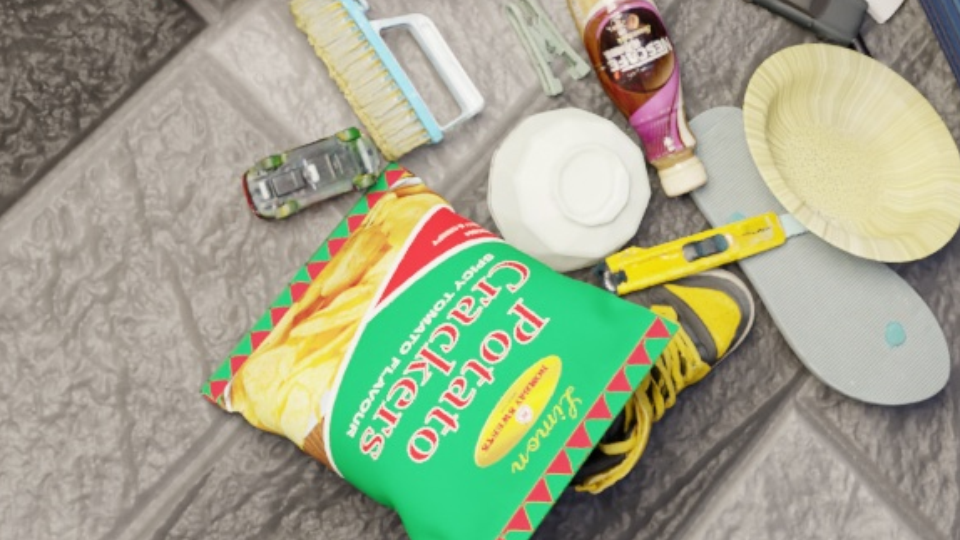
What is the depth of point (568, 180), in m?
1.042
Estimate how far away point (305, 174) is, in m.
0.998
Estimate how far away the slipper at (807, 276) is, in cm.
114.0
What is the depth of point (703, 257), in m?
1.087
